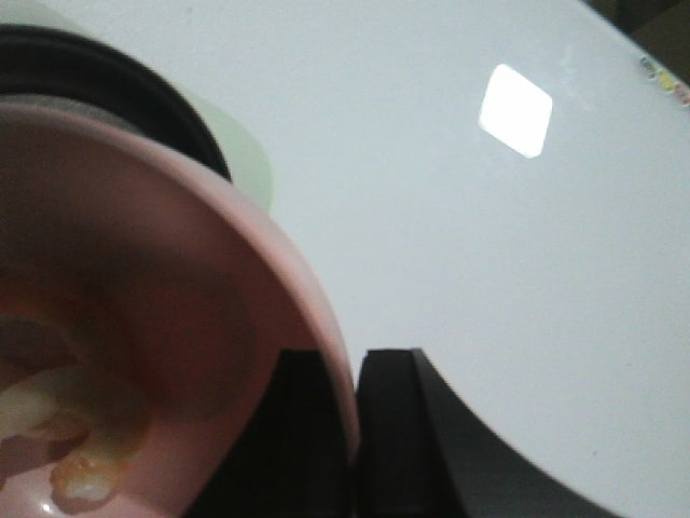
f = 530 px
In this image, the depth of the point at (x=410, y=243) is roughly 0.404 m.
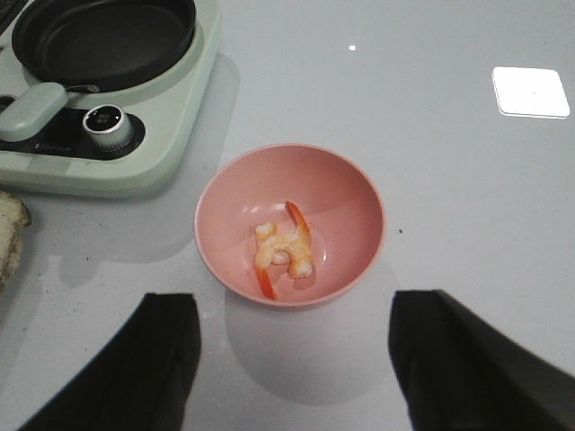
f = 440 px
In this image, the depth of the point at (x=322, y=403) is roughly 0.301 m.
